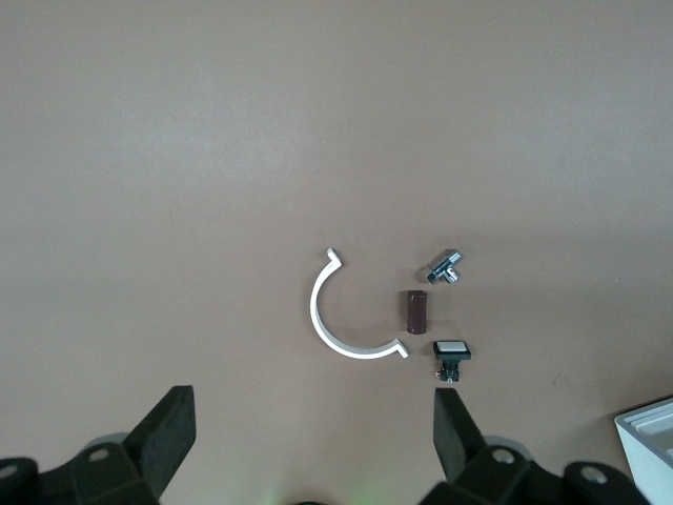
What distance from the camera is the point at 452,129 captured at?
0.572 m

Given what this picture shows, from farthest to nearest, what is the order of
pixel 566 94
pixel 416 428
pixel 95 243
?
pixel 416 428 > pixel 95 243 > pixel 566 94

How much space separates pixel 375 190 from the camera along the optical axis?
591 millimetres

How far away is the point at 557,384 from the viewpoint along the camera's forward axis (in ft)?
2.094

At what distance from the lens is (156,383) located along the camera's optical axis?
65.6 centimetres

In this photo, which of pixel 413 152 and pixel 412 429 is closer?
pixel 413 152

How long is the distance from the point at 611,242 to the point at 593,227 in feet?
0.119

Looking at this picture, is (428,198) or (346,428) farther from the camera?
(346,428)

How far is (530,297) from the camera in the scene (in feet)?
2.010

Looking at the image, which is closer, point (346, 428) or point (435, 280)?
point (435, 280)

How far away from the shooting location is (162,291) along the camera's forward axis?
627mm

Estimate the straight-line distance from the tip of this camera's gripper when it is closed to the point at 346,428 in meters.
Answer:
0.542

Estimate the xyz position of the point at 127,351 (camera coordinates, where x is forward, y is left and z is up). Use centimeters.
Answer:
(64.7, 33.9, -15.2)

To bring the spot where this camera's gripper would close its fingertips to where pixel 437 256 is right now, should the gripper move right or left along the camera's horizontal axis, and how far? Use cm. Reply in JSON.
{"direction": "right", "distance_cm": 15.6}

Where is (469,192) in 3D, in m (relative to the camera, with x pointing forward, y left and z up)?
(0.586, -0.187, 0.094)

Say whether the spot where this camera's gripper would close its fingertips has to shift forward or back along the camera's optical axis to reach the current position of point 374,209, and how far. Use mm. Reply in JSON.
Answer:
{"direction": "forward", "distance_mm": 431}

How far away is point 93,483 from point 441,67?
1.942ft

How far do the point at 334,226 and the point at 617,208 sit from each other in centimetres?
41.1

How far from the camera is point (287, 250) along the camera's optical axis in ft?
2.002

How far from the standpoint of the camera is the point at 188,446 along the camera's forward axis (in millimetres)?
149

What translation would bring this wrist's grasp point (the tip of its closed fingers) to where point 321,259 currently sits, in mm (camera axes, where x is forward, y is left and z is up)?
(447, 17, 59)

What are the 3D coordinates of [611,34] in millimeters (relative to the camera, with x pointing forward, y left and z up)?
(544, -366, 300)

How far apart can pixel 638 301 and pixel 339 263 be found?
1.499 ft

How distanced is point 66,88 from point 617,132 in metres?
0.782

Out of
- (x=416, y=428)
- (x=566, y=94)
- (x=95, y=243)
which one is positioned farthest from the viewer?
(x=416, y=428)

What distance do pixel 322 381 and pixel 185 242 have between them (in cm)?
30.2

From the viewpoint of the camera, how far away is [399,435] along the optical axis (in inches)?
26.01
